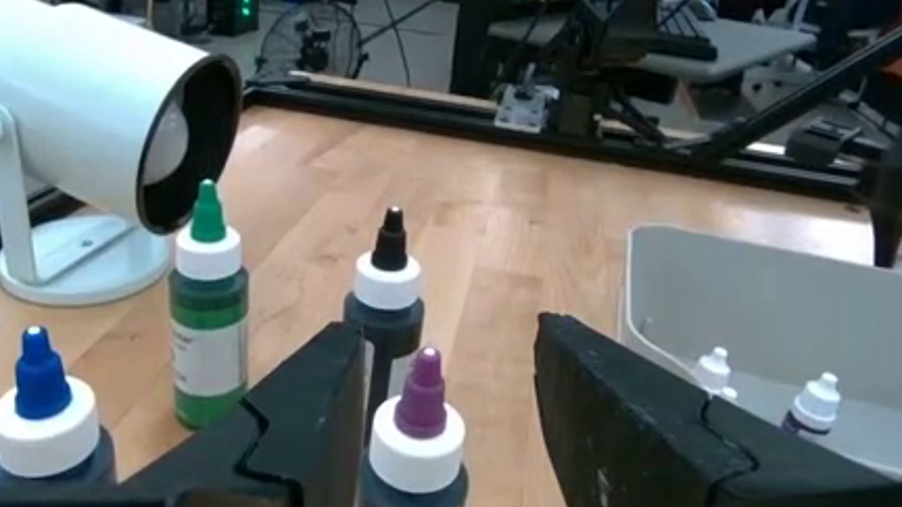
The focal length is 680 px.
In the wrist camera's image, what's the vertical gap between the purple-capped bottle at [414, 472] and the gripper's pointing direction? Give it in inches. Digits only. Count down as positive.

3.0

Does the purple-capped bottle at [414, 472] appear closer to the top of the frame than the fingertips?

no

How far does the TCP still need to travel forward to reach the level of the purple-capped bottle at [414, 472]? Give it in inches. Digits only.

2.1

